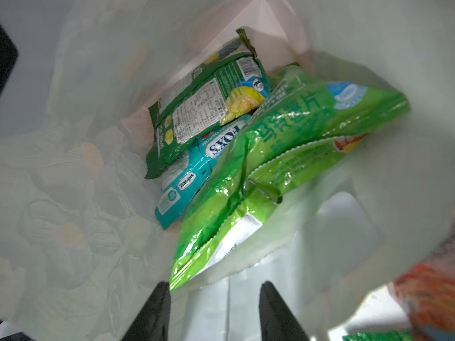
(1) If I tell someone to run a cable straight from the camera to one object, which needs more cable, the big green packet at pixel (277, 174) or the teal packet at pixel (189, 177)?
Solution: the teal packet
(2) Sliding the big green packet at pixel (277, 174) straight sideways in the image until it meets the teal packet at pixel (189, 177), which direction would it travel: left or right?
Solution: left
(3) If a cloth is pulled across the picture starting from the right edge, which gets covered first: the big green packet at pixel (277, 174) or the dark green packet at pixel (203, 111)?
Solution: the big green packet
